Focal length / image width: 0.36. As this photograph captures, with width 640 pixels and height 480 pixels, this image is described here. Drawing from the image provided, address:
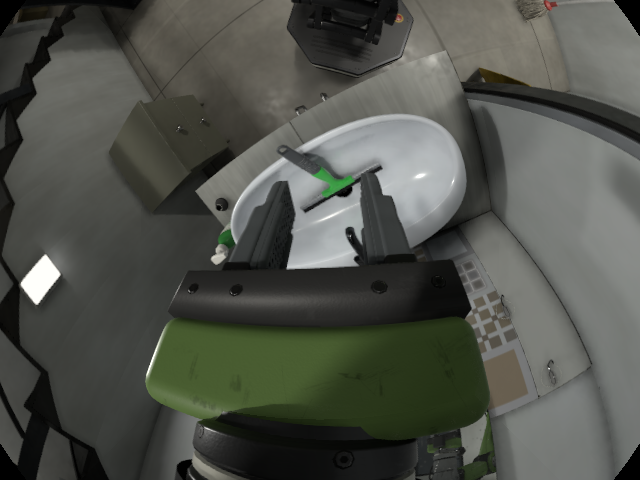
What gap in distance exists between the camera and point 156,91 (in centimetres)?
103.4

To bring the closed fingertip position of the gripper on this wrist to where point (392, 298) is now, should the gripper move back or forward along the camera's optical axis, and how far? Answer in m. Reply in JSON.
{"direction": "back", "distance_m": 0.093}

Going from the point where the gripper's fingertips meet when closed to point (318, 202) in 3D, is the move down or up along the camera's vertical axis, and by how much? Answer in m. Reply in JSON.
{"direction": "up", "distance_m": 0.062}

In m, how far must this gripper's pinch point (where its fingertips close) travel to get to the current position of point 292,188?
0.400

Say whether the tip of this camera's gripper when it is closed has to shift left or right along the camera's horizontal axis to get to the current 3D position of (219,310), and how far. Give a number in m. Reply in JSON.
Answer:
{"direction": "left", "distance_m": 0.034}

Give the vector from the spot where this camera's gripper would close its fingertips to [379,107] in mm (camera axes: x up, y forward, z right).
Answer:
(257, 277, 125)

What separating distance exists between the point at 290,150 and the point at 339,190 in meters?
0.212

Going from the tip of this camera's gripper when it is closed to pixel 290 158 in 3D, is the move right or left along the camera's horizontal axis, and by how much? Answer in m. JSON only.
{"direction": "left", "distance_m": 0.052}

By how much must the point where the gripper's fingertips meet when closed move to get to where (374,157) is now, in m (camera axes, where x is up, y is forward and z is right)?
(0.154, 0.327, 0.117)

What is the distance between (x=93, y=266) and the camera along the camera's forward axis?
0.590m

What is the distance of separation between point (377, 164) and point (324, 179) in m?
0.125

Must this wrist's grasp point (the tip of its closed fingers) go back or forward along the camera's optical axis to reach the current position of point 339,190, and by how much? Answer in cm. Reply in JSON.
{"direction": "forward", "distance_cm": 38.0}

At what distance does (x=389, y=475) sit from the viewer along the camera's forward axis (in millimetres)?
26

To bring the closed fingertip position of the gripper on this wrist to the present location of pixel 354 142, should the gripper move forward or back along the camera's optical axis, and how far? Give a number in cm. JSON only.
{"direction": "forward", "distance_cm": 28.0}

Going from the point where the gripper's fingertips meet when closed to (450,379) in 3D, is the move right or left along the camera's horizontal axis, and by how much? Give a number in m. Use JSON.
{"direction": "right", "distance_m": 0.024}

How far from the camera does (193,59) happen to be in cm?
92.9

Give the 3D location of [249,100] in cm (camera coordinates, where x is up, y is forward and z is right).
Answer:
(80.4, 110.5, -40.6)

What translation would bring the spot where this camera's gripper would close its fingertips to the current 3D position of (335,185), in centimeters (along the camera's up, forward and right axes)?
(9.2, 35.3, 3.1)

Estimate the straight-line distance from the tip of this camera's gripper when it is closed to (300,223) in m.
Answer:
0.443
